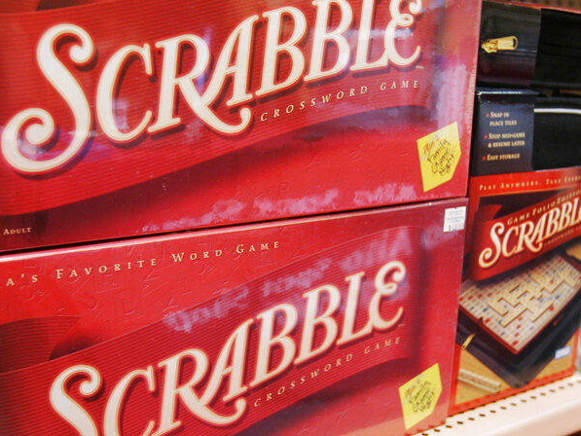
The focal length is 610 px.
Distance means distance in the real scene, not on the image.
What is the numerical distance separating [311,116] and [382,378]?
327 millimetres

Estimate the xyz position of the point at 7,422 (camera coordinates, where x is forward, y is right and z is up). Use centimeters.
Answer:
(51, -24, -17)

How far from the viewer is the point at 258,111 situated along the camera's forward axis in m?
0.58

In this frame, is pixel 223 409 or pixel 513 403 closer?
pixel 223 409

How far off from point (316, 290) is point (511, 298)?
0.32 meters

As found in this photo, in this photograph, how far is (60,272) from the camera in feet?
1.67

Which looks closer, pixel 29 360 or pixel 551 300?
pixel 29 360

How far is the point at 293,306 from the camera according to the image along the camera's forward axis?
0.64 metres

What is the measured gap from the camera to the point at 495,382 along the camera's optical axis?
85cm

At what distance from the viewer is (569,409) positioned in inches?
33.5

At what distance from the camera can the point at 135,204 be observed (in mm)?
536

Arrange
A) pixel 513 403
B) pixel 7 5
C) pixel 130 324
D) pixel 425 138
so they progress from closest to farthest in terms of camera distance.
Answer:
pixel 7 5
pixel 130 324
pixel 425 138
pixel 513 403

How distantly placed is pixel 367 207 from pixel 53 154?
0.34 metres

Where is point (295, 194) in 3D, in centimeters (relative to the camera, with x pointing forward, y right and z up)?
(62, 0, 2)

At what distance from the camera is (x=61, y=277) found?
0.51 m

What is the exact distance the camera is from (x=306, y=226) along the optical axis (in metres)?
0.63

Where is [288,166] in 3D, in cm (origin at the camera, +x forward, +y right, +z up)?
(61, 0, 5)

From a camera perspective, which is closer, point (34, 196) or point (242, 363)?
point (34, 196)

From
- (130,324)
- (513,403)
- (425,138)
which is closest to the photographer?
(130,324)

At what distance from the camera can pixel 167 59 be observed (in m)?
0.52

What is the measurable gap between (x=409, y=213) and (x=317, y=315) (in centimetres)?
16

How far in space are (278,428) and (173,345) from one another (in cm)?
17

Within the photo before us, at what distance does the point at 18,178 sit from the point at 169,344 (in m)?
0.21
